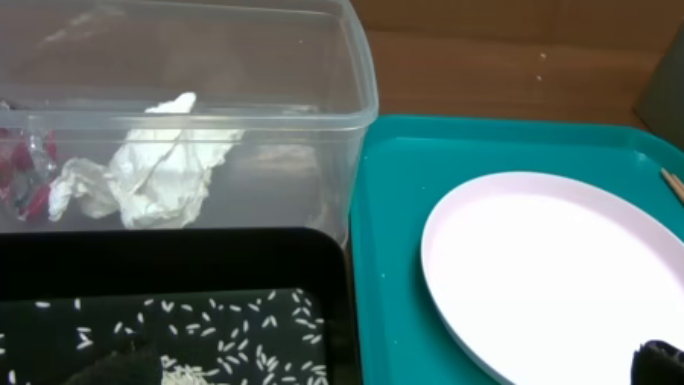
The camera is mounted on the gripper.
Is the round plate seen at (572,292) beyond where the jaws end up after a 290 mm advance along their pointing direction? -> No.
In the approach direction, what's the distance between the fingertips and the white tissue seen at (155,175)? -> The along-axis distance from the fingertips to the white tissue seen at (155,175) works out to 159 mm.
distance left right from fingers to the round plate seen at (572,292)? -> Seen from the wrist camera, the round plate seen at (572,292) is offset from the fingertips by 111 mm to the right.
